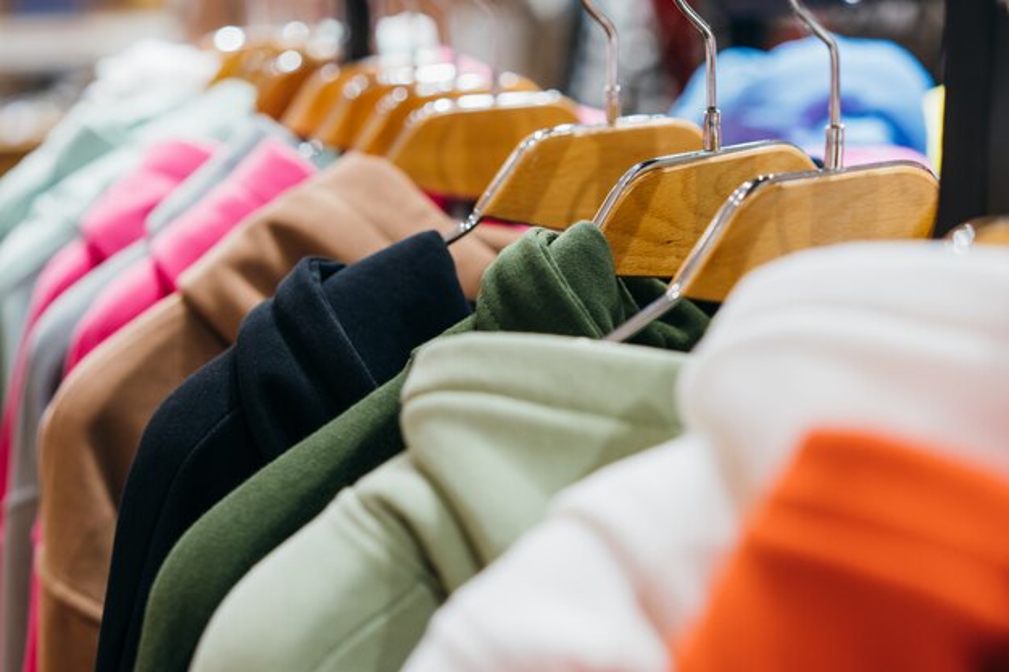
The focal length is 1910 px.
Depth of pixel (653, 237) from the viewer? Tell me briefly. Roughly 1254 mm.
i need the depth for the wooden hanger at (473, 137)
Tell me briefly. The wooden hanger at (473, 137) sits about 1559 mm away.
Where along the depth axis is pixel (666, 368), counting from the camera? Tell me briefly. Around 973 mm.
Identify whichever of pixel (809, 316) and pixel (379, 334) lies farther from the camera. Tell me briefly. The more distant is pixel (379, 334).
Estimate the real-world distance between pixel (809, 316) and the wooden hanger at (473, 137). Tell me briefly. The distance is about 732 mm.
